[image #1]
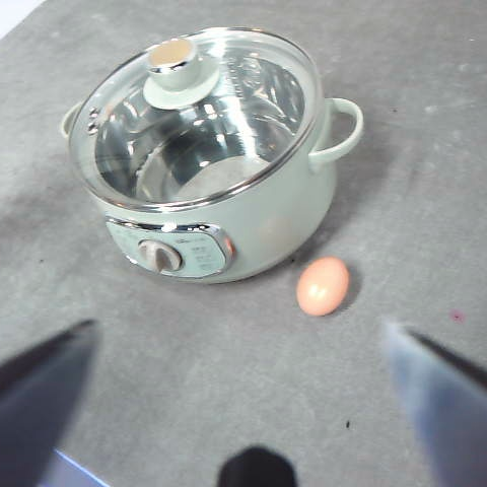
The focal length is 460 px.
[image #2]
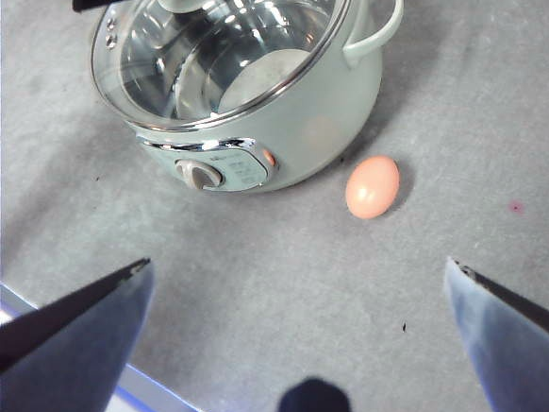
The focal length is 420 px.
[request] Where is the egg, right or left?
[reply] Right
